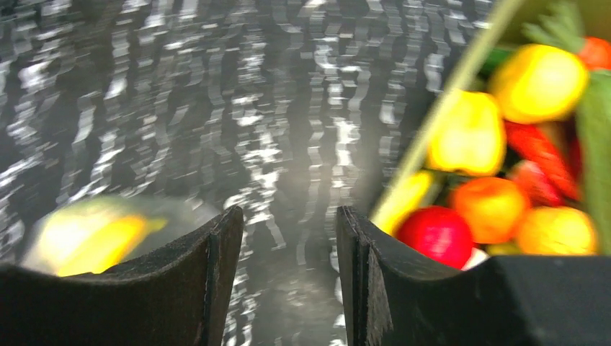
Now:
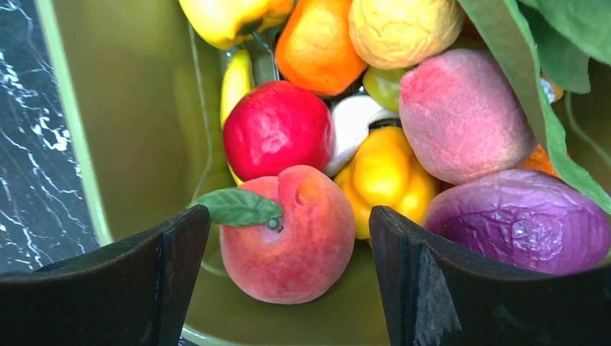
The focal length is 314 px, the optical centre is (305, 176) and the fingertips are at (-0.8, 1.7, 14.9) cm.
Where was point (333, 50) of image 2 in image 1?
[503, 223]
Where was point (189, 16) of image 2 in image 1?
[437, 143]
